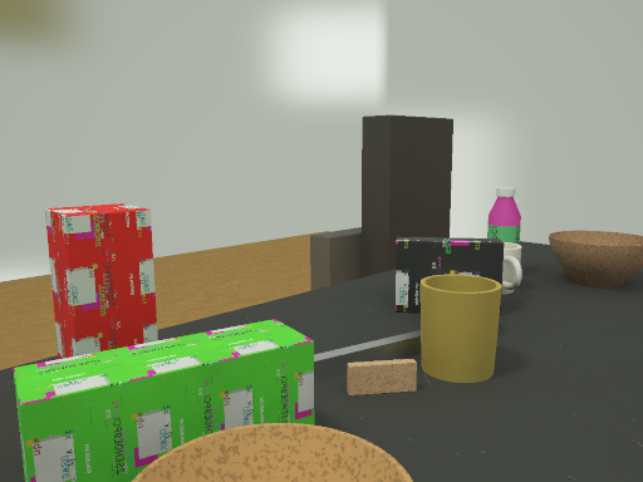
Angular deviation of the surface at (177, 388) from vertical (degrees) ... 0
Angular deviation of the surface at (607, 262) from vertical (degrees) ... 26
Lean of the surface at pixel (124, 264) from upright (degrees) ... 0
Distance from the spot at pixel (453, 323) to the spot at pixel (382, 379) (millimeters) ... 84
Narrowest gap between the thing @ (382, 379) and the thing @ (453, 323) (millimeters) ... 31
